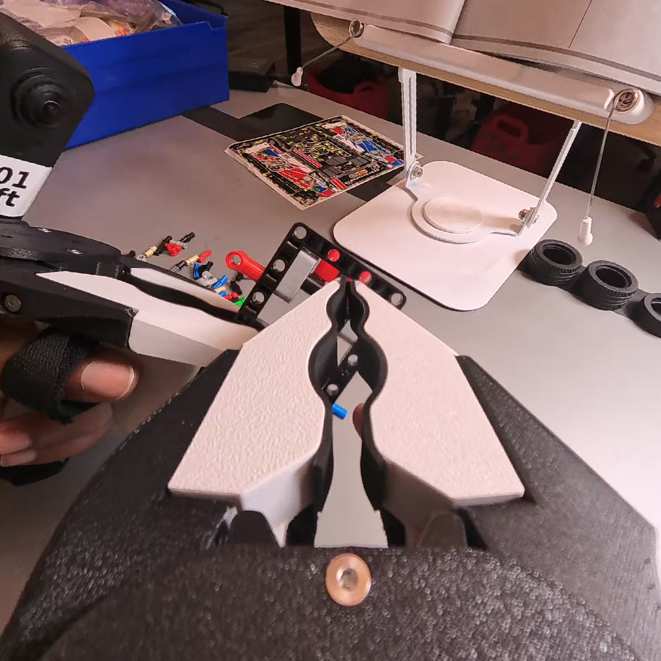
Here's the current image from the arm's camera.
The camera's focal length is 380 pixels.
nearest to cam (pixel (133, 365)|pixel (525, 146))	pixel (133, 365)
pixel (648, 411) camera distance (centimeters)	26
estimated depth of pixel (414, 245) (centimeters)	36
depth of pixel (620, 580) (centimeters)	5
pixel (0, 558) vs pixel (48, 386) closest	pixel (48, 386)
